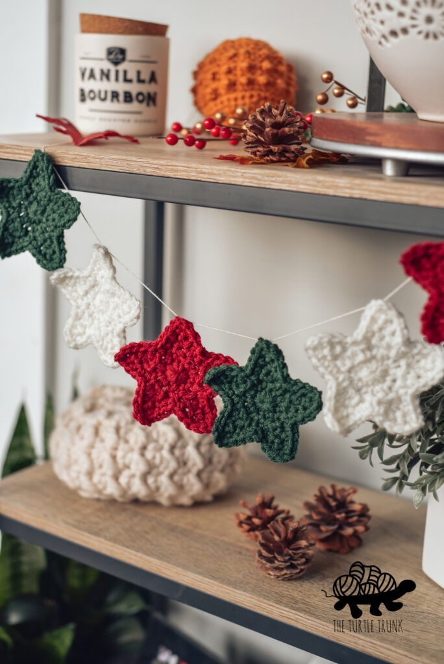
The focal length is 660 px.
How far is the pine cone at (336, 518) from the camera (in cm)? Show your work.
Opposite edges: (336, 484), (336, 553)
Actual span ≈ 7.7 cm
Span in the image = 553 − 484 = 69 px
Distance from the camera = focal length × actual span / span in the image = 660 × 7.7 / 69 = 73.7 cm
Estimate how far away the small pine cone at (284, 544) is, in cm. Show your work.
Opposite edges: (285, 515), (284, 580)
Actual span ≈ 6.6 cm
Span in the image = √((285 − 284)² + (580 − 515)²) = 65 px
Distance from the camera = focal length × actual span / span in the image = 660 × 6.6 / 65 = 67.0 cm
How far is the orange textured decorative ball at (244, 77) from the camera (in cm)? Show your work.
Opposite edges: (193, 78), (296, 78)
Actual span ≈ 11.6 cm
Span in the image = 296 − 193 = 103 px
Distance from the camera = focal length × actual span / span in the image = 660 × 11.6 / 103 = 74.3 cm
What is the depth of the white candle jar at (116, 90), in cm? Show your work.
Opposite edges: (121, 35), (122, 134)
Actual span ≈ 10.3 cm
Span in the image = √((122 − 121)² + (134 − 35)²) = 99 px
Distance from the camera = focal length × actual span / span in the image = 660 × 10.3 / 99 = 68.7 cm
